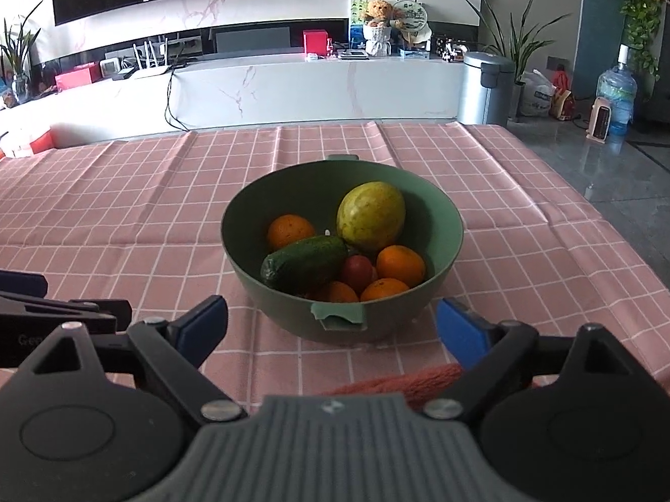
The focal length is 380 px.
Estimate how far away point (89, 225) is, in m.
0.421
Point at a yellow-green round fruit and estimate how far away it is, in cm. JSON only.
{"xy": [371, 214], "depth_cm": 32.8}
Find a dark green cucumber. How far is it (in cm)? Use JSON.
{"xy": [307, 264], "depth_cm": 25.3}
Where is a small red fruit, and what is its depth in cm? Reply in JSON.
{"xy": [357, 273], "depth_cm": 30.5}
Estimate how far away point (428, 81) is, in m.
1.784
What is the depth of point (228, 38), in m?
1.805
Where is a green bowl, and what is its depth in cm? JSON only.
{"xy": [309, 191], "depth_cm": 38.4}
